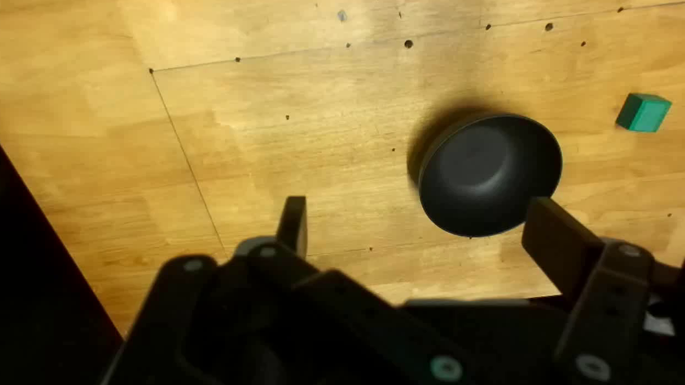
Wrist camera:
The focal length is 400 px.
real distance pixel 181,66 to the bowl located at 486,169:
41.6 centimetres
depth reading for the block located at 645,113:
50.0 centimetres
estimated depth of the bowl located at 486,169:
55.5 centimetres
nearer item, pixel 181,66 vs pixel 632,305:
Pixel 632,305
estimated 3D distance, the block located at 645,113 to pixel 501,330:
55.3 centimetres
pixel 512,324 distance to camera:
8.8 centimetres
